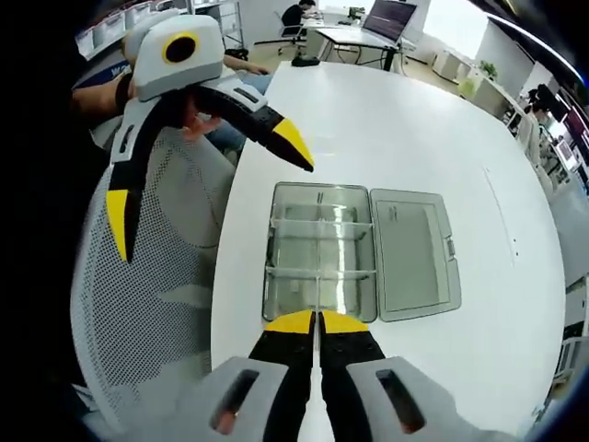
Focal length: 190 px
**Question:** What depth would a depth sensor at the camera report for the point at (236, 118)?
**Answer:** 0.141 m

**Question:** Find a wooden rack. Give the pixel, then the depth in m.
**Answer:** no wooden rack in view

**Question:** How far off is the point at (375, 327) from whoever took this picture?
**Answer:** 0.210 m

